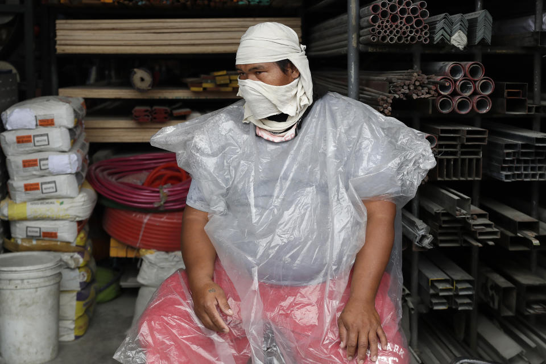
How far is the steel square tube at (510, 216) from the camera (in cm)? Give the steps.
Opposite edges: (480, 205), (539, 232)
Real span ≈ 32.1 cm
Apparent span = √((539 - 480)² + (232 - 205)²) = 65 px
Focal length ≈ 580 px
Distance = focal length · real span / apparent span = 580 · 32.1 / 65 = 286.4 cm
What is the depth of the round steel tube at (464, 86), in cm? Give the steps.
Opposite edges: (454, 87), (475, 87)
Real span ≈ 9.6 cm
Apparent span = 475 - 454 = 21 px
Distance = focal length · real span / apparent span = 580 · 9.6 / 21 = 265.1 cm
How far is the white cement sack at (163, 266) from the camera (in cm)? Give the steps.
Opposite edges: (139, 267), (184, 267)
Real span ≈ 28.5 cm
Apparent span = 184 - 139 = 45 px
Distance = focal length · real span / apparent span = 580 · 28.5 / 45 = 367.3 cm
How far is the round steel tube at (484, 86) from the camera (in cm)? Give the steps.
Opposite edges: (475, 86), (494, 86)
Real span ≈ 9.2 cm
Apparent span = 494 - 475 = 19 px
Distance = focal length · real span / apparent span = 580 · 9.2 / 19 = 280.8 cm
